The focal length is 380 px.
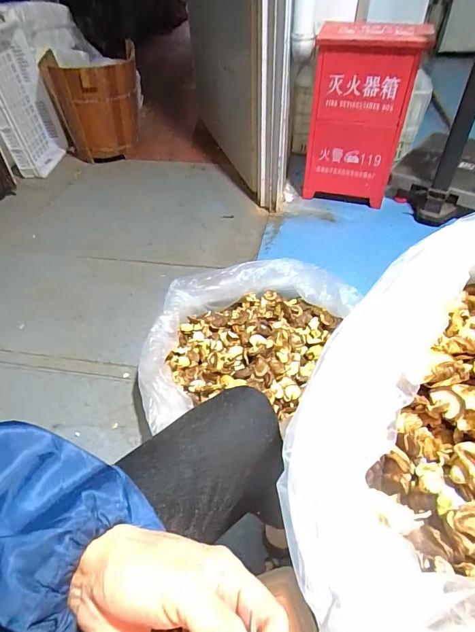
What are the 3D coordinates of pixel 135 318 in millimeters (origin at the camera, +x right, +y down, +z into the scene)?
(-310, 7, 1158)

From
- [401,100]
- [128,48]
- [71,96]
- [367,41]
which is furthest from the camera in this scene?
[128,48]

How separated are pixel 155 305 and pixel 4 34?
1594 millimetres

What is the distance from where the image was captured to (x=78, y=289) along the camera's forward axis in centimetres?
130.8

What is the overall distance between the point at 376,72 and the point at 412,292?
42.79 inches

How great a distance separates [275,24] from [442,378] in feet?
4.37

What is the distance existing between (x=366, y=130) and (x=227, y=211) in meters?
0.58

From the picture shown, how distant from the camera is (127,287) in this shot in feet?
4.15

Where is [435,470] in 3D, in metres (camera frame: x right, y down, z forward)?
(0.170, 0.133, 0.329)

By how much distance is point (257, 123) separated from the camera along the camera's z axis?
152.3cm

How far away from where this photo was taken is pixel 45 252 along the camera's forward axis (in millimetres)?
1442

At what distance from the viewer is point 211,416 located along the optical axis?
0.40 meters

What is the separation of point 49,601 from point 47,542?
30mm

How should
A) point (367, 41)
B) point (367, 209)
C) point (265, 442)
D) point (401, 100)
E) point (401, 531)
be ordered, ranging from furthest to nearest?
1. point (367, 209)
2. point (401, 100)
3. point (367, 41)
4. point (265, 442)
5. point (401, 531)

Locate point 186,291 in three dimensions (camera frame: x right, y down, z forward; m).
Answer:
(-0.138, -0.068, 1.046)

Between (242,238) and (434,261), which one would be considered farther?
(242,238)

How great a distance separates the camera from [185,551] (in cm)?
22.0

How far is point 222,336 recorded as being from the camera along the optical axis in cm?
97.8

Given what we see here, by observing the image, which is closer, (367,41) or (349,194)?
(367,41)

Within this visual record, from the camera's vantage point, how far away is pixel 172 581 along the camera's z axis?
19.8 cm

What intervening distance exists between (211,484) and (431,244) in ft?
1.13

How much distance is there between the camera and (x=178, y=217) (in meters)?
1.57

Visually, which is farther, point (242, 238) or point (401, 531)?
point (242, 238)
